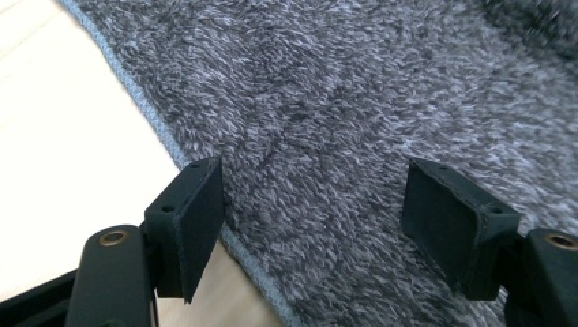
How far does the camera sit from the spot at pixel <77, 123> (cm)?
11.8 cm

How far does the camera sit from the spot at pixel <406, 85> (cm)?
11.4 cm

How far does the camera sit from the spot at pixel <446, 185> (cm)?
7.6 cm

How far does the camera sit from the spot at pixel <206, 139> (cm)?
11.4 cm

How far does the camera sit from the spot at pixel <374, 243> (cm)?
10.1 cm

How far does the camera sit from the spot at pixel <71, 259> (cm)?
10.0 cm

